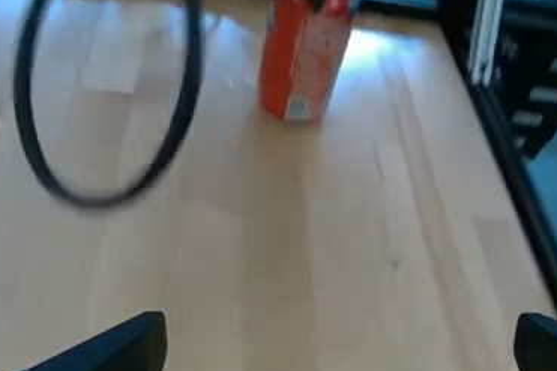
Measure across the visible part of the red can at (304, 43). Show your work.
Actual span ≈ 6.0 cm
Opposite edges: (266, 37), (343, 49)
Span in pixels = √((343 − 266)² + (49 − 37)²) = 78 px
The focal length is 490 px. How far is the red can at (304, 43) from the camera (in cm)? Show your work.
Depth = focal length × actual span / span in pixels = 490 × 6.0 / 78 = 37.7 cm
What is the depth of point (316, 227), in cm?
36.6
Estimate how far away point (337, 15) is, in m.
0.342
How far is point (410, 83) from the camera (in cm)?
49.7
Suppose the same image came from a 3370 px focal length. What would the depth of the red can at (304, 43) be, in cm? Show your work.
Depth = focal length × actual span / span in pixels = 3370 × 6.0 / 78 = 259.2 cm
